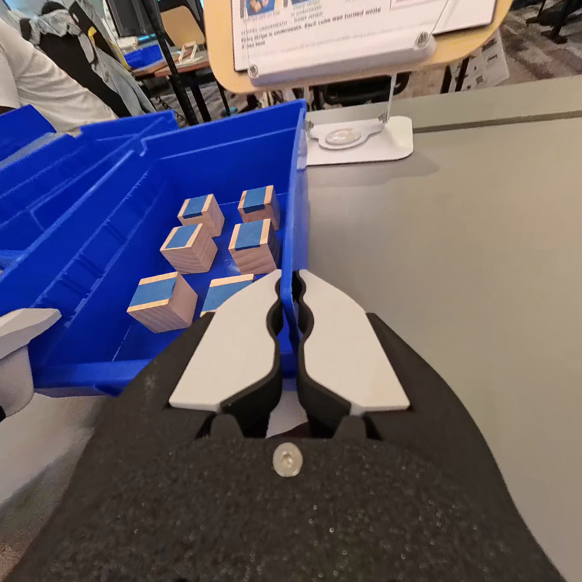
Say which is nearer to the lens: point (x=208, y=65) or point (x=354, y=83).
point (x=354, y=83)

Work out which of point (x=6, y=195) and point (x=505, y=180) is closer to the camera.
point (x=505, y=180)

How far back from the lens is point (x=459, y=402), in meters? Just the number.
0.064

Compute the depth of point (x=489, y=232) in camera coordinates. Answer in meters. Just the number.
0.245

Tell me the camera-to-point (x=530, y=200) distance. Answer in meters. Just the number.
0.262

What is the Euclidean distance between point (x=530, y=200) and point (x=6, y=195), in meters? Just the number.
0.682

